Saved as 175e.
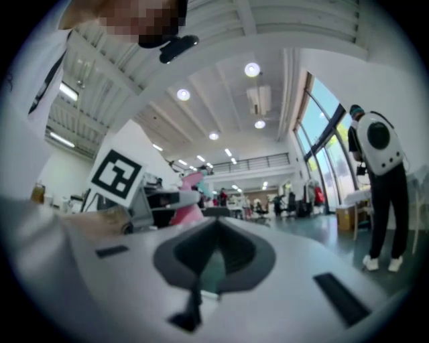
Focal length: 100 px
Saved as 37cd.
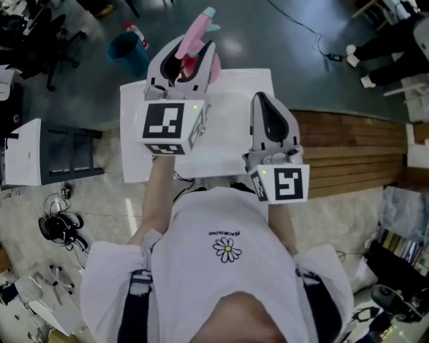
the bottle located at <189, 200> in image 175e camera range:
0.2 m
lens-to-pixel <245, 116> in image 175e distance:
5.7 m
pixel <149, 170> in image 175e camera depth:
3.4 m
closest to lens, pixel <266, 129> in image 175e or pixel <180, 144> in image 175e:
pixel <266, 129> in image 175e
